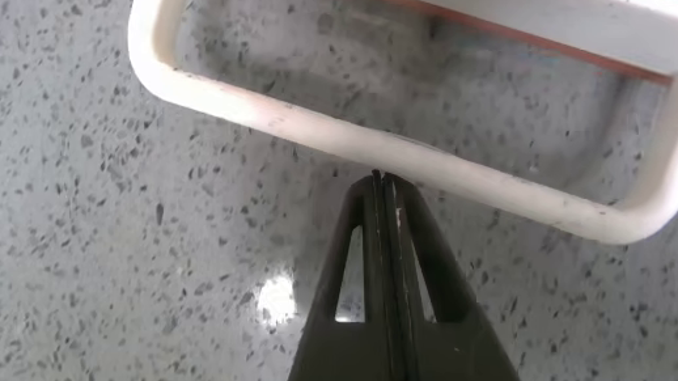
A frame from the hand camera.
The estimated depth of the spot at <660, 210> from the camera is 11.1 centimetres.
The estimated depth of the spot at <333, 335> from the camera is 7.4 centimetres.
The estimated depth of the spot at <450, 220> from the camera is 14.9 centimetres.
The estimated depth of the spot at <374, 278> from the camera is 8.5 centimetres.
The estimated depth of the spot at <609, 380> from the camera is 14.5 centimetres.
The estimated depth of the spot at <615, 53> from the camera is 12.5 centimetres.
